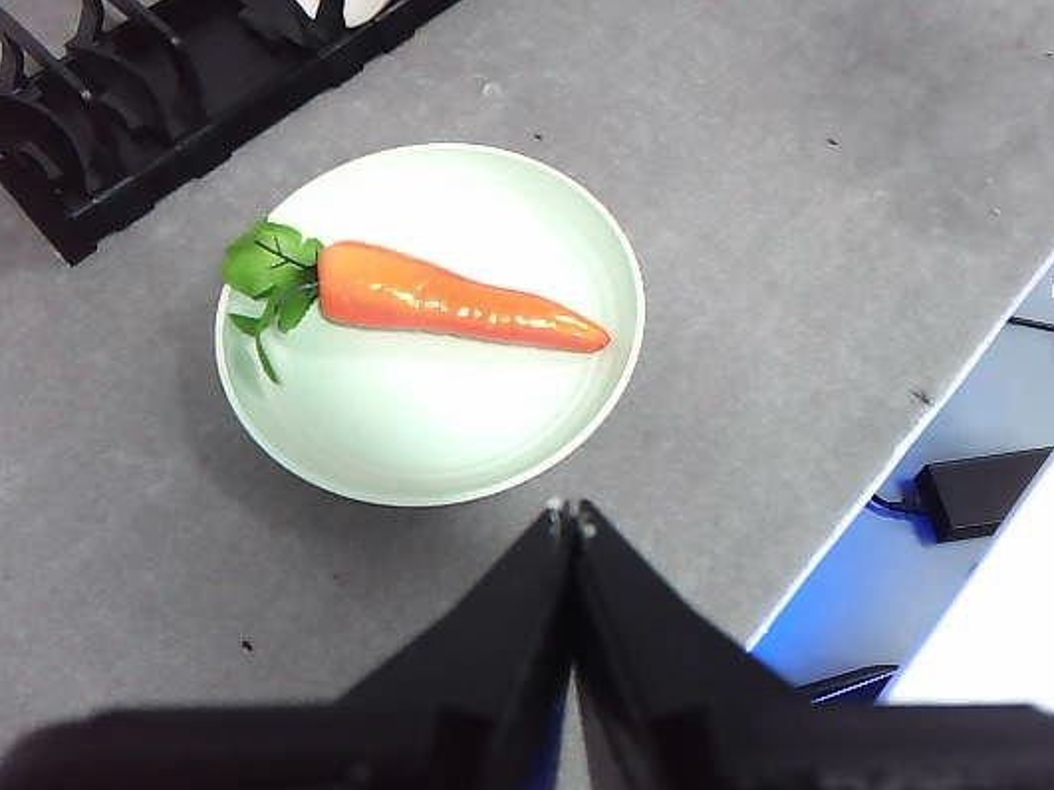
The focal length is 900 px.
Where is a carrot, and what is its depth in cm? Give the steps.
Pixel: (372, 286)
Edges: (319, 278), (582, 316)
Size in pixels = √((582 - 319)² + (316 - 278)²) = 266 px
Actual size ≈ 12.6 cm
Distance from the camera = focal length · actual size / size in pixels = 900 · 12.6 / 266 = 42.6 cm
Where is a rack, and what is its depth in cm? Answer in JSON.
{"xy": [94, 133], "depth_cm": 45.5}
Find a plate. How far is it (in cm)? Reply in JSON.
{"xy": [394, 417], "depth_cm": 42.4}
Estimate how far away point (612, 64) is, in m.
0.541
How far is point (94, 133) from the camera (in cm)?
45.5
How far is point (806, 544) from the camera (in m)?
0.395
